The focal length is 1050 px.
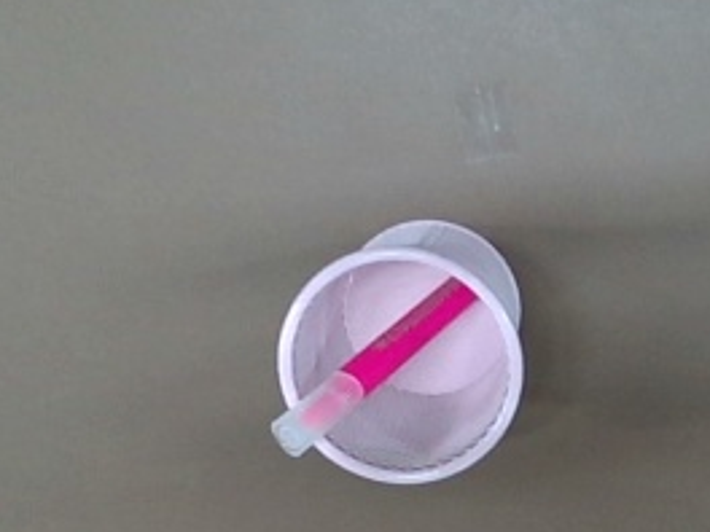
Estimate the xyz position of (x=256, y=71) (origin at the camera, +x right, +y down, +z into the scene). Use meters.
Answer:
(-0.042, -0.084, 0.469)

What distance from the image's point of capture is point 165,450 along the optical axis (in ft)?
1.675

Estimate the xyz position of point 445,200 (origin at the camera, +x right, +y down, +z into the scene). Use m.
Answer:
(0.040, -0.028, 0.463)

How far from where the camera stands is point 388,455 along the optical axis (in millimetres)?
403

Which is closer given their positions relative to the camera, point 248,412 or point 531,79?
point 531,79

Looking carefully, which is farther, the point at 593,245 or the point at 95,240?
the point at 95,240

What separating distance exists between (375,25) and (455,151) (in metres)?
0.063

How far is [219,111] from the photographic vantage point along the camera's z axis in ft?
1.558

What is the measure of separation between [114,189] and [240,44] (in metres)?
0.089

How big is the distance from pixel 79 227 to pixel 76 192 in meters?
0.016

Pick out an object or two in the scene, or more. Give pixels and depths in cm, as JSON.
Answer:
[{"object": "marker", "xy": [407, 347], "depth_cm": 41.4}]

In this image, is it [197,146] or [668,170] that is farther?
[197,146]

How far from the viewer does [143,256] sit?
494mm

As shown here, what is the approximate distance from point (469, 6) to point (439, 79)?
3.2 cm

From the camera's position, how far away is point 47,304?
50.8 centimetres

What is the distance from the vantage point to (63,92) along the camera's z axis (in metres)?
0.487

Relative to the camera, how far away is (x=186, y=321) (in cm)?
49.6

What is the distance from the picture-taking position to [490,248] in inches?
17.90
